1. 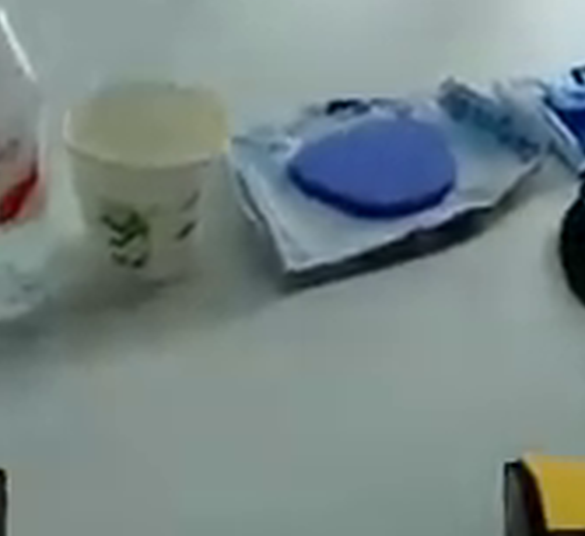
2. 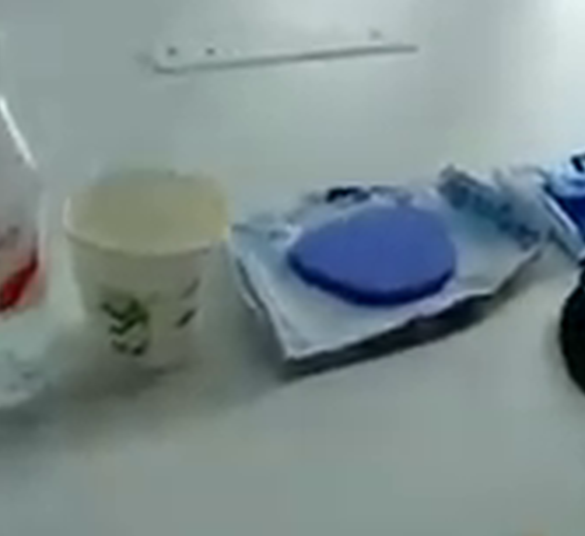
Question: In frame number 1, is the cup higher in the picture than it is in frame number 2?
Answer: yes

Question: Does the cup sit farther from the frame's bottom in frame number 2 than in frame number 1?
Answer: no

